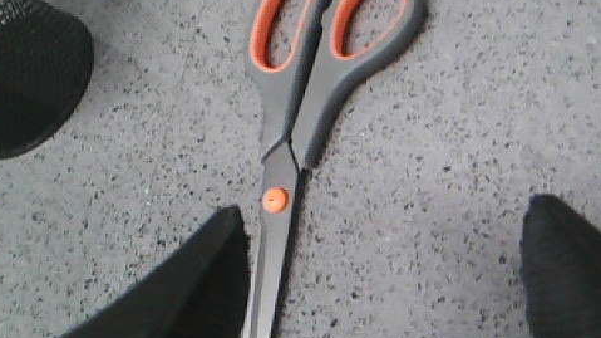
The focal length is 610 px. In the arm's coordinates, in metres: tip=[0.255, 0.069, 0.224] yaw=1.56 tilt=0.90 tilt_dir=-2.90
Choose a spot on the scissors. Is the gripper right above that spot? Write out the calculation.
Scissors: at (304, 89)
Where the gripper would land: (492, 318)
Gap right in the picture: about -0.068 m
Gap up in the picture: about 0.094 m
Picture right, in the arm's axes = (cos(yaw), sin(yaw)) = (cos(1.56), sin(1.56)) = (0.011, 1.000)
Picture up, in the arm's axes = (-sin(yaw), cos(yaw)) = (-1.000, 0.011)
Move = gap right * picture right + gap up * picture up = -0.068 * (0.011, 1.000) + 0.094 * (-1.000, 0.011) = (-0.095, -0.067) m
Goal = tip + move = (0.255, 0.069) + (-0.095, -0.067) = (0.160, 0.002) m
Length of the move = sqrt((-0.095)^2 + (-0.067)^2) = 0.116 m
Lined up (within 0.02 m)? 0.116 >= 0.02, so no
